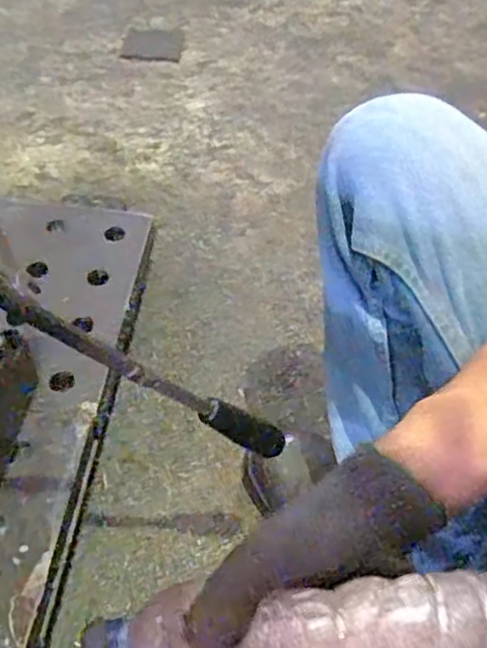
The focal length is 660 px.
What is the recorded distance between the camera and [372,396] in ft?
1.735

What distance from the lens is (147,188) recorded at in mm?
1004

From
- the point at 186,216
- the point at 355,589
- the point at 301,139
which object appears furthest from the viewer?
the point at 301,139

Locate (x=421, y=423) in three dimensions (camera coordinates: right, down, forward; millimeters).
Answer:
(101, 57, 384)

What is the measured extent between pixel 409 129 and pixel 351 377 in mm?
203

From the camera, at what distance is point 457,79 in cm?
118.7

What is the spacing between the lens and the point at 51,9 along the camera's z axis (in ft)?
4.353

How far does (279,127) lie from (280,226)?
0.241 metres

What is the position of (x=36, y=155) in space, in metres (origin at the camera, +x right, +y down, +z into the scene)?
(-0.340, -0.276, 1.054)

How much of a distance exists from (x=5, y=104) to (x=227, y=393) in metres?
0.721

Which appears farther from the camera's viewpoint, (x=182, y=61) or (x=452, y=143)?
(x=182, y=61)

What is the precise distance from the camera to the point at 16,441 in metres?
0.630

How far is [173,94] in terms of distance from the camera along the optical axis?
1.162 meters

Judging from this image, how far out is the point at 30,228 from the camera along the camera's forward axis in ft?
2.632

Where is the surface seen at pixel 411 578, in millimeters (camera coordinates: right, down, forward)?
(87, 132, 350)

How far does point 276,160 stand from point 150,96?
28.5 cm

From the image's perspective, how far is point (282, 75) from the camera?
1188 millimetres

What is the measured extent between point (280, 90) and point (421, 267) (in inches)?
32.48

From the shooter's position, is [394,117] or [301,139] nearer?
[394,117]

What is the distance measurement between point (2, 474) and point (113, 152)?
620 mm

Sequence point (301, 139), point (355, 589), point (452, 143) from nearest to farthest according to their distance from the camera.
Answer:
1. point (355, 589)
2. point (452, 143)
3. point (301, 139)

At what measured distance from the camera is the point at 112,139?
108.5 cm

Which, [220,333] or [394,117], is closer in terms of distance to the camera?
[394,117]
